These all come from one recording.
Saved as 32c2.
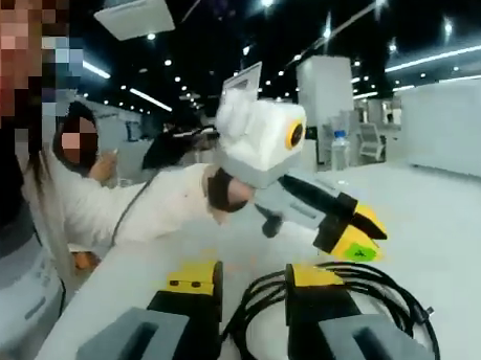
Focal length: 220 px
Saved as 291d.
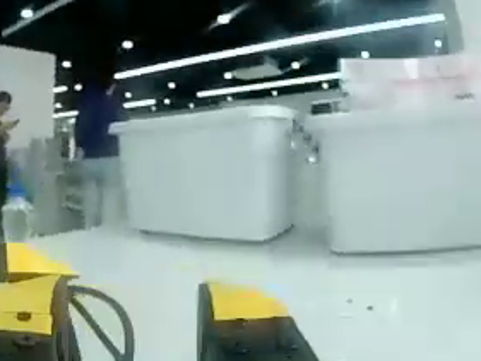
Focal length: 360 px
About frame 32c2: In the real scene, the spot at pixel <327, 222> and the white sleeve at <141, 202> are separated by 27.6 cm, point to point.
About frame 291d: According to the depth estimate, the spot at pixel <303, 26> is 446.6 cm from the camera.
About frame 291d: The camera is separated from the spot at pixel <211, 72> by 490.1 cm.
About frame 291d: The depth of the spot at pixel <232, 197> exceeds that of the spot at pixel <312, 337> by 39.4 cm.
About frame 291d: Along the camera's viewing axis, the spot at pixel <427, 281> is 44.6 cm out.
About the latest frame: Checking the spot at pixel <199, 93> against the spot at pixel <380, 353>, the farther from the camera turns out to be the spot at pixel <199, 93>.
